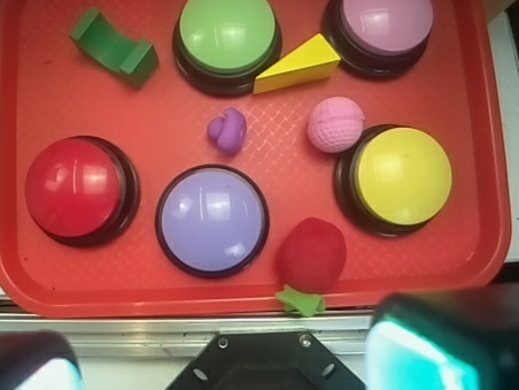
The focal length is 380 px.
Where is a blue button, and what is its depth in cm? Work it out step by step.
Pixel: (210, 218)
Edge pixels: (156, 222), (265, 222)
Size in the image = 265 - 156 = 109 px
True size ≈ 7.8 cm
Distance from the camera = focal length · true size / size in the image = 380 · 7.8 / 109 = 27.2 cm
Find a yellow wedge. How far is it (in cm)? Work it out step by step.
Pixel: (299, 66)
Edge pixels: (272, 90), (333, 48)
Size in the image = √((333 - 272)² + (90 - 48)²) = 74 px
True size ≈ 5.4 cm
Distance from the camera = focal length · true size / size in the image = 380 · 5.4 / 74 = 27.7 cm
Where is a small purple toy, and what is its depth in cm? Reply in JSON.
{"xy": [226, 129], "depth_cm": 27.5}
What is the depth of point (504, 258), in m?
0.29
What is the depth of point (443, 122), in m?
0.30
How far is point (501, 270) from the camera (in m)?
0.31
